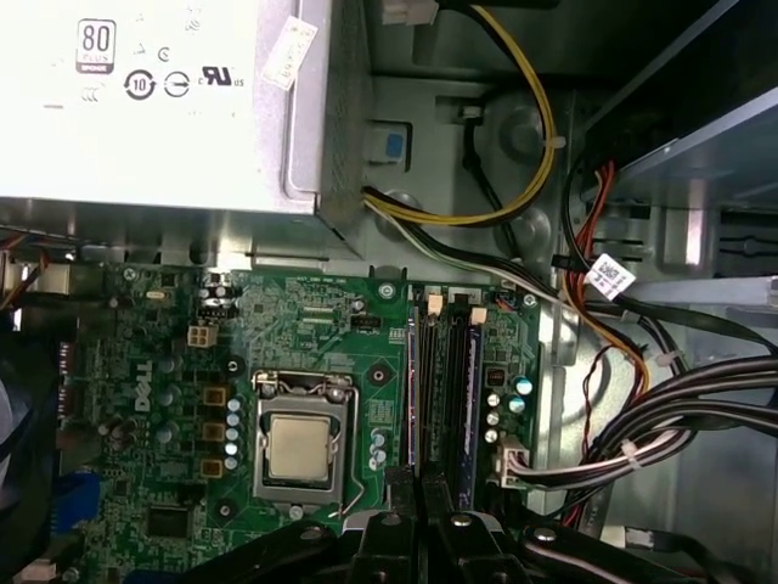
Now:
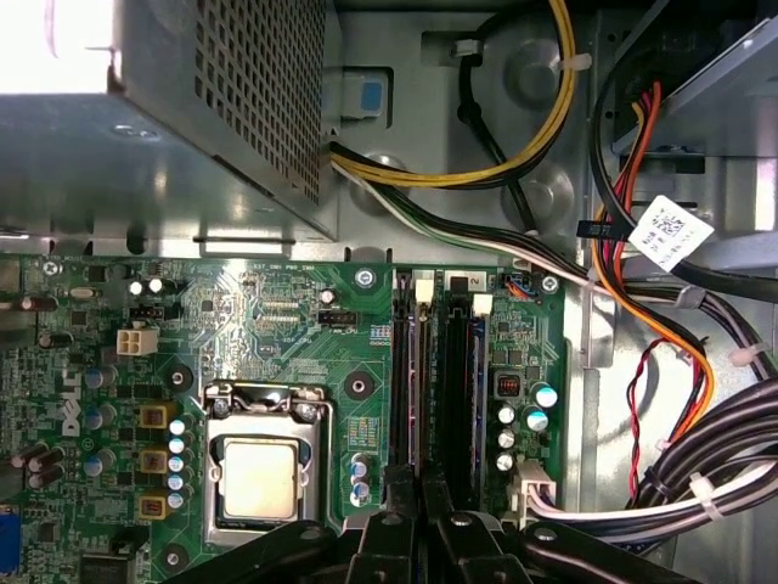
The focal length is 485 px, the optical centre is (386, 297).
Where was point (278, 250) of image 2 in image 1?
[316, 265]
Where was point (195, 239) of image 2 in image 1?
[247, 253]
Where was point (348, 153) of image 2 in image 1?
[379, 195]
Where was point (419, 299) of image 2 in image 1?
[431, 310]
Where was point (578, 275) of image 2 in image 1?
[550, 295]
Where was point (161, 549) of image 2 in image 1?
[215, 502]
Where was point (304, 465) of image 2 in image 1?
[334, 436]
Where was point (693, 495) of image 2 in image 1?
[623, 454]
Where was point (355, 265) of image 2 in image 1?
[378, 280]
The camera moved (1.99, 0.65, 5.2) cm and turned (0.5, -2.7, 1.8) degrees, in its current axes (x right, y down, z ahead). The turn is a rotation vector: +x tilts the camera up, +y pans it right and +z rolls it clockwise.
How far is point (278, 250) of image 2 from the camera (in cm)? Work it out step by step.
Same point in image 1: (316, 265)
Lens distortion: small
Without the rotation = (316, 265) rotated by (-0.5, 2.7, -1.8) degrees = (338, 271)
Shift in x = 338 - 278 = 60 px
Pixels from centre = 338 - 386 = -48 px
Depth = (focal length × move right - pixels from centre × move ahead) / shift = (485 × 1.99 - (-48) × 5.2) / 60 = (965.15 - (-249.6)) / 60 = 1214.75 / 60 = 20.2 cm
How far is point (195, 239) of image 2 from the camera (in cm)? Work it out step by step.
Same point in image 1: (247, 253)
Lens distortion: small
Without the rotation = (247, 253) rotated by (-0.5, 2.7, -1.8) degrees = (270, 262)
Shift in x = 270 - 195 = 75 px
Pixels from centre = 270 - 386 = -116 px
Depth = (focal length × move right - pixels from centre × move ahead) / shift = (485 × 1.99 - (-116) × 5.2) / 75 = (965.15 - (-603.2)) / 75 = 1568.35 / 75 = 20.9 cm
